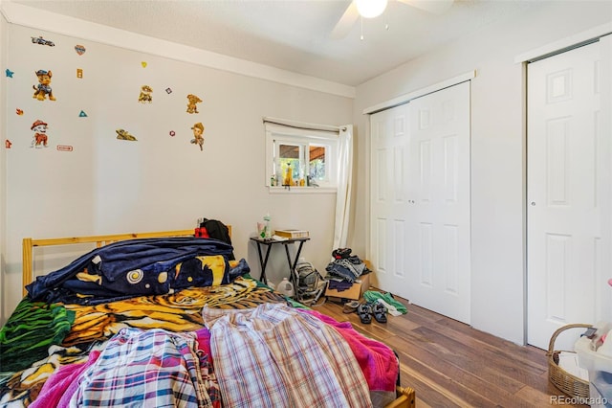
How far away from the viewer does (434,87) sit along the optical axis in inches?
111

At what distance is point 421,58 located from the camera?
296 centimetres

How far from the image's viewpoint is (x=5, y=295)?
6.88ft

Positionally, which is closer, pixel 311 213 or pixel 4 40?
pixel 4 40

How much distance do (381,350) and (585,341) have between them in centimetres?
133

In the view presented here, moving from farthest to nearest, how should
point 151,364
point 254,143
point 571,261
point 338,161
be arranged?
1. point 338,161
2. point 254,143
3. point 571,261
4. point 151,364

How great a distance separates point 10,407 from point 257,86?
292 cm

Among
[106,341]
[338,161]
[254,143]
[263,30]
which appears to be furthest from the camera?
[338,161]

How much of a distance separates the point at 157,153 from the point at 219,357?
2174 millimetres

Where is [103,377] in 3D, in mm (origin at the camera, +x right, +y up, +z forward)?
(-488, -419, 729)

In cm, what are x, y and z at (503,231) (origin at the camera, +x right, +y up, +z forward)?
(154, -21, 236)

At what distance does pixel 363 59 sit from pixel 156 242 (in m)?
2.53

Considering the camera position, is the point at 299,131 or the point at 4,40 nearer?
the point at 4,40

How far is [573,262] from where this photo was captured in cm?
201

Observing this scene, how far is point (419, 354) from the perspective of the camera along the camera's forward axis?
6.95 feet

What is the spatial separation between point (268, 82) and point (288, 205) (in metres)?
1.32

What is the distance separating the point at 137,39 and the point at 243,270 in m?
2.09

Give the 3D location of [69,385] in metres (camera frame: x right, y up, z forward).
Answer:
(-0.63, -0.48, 0.80)

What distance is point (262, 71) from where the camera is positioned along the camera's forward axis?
123 inches

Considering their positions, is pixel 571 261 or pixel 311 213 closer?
pixel 571 261

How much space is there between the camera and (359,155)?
377 cm

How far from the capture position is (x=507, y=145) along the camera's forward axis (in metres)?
2.31

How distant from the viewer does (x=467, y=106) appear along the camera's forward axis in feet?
8.45
